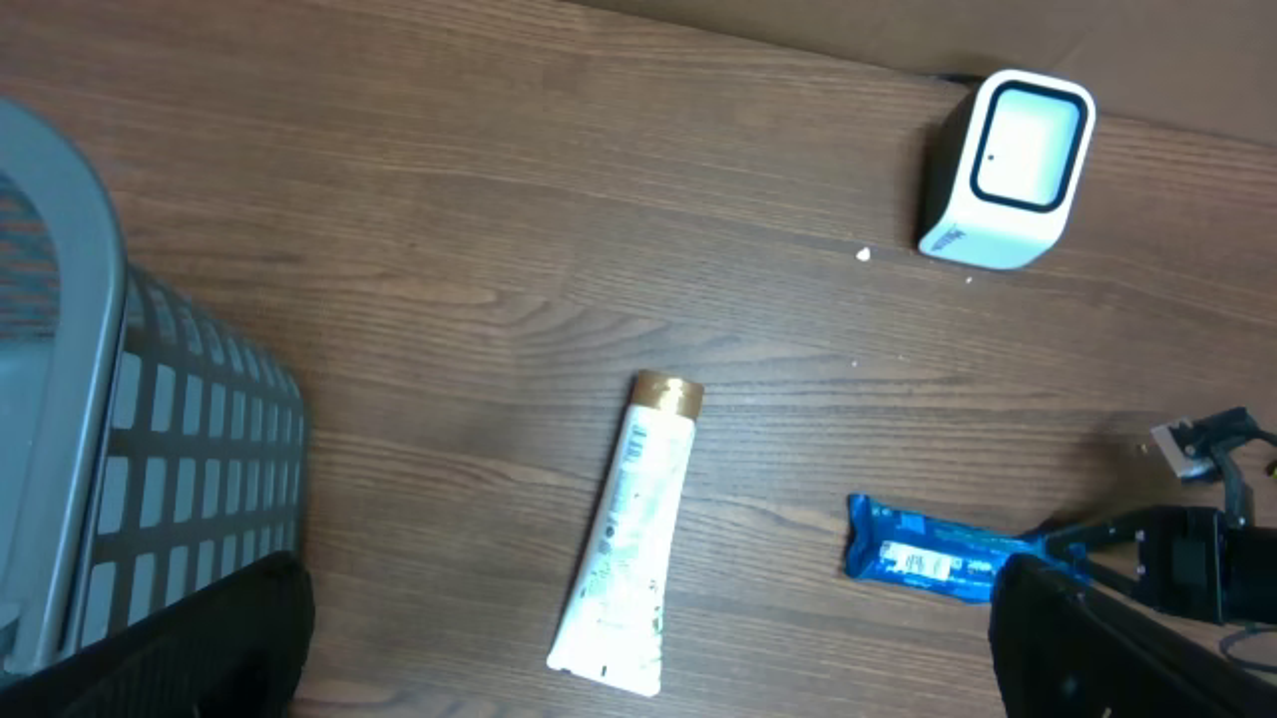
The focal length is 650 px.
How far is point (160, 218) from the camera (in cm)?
47.7
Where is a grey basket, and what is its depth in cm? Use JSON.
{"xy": [152, 411], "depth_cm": 24.1}
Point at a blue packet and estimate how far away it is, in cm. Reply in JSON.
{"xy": [920, 551], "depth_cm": 45.1}
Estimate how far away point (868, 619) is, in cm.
47.0
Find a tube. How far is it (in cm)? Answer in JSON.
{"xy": [605, 649], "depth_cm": 43.3}
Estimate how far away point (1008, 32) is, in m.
0.49
